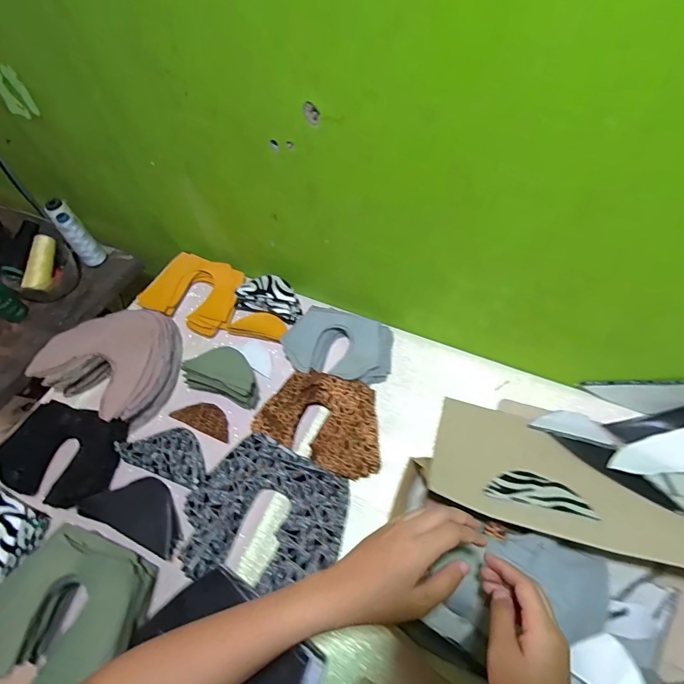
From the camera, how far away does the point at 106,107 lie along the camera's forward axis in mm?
622

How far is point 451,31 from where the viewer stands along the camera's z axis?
33.3cm

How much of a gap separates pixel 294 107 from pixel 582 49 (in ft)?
0.918

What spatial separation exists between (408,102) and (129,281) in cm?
66.4

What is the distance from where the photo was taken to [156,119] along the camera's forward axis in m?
0.578

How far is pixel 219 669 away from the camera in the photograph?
30.1 centimetres

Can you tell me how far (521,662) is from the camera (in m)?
0.290

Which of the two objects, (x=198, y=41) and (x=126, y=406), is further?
(x=126, y=406)

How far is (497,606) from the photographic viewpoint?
0.328m

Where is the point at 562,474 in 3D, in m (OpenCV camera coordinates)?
(0.270, 0.163, 0.492)

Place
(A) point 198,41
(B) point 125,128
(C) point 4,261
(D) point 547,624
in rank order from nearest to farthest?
(D) point 547,624 < (A) point 198,41 < (B) point 125,128 < (C) point 4,261

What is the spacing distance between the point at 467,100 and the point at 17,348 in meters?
0.810

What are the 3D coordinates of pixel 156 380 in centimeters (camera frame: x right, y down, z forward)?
(-28.3, 5.9, 61.4)

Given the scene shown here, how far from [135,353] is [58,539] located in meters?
0.266

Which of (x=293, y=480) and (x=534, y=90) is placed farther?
(x=293, y=480)

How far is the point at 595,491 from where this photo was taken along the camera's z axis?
0.465 meters

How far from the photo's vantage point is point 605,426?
1.798 feet

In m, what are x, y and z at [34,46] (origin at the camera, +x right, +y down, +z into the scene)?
(-0.441, -0.425, 0.578)

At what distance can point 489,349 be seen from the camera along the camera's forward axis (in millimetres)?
628

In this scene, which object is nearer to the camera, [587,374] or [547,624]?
[547,624]

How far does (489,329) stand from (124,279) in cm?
70.3

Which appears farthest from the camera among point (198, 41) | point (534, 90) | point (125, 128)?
point (125, 128)

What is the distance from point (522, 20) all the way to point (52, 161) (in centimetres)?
84.4
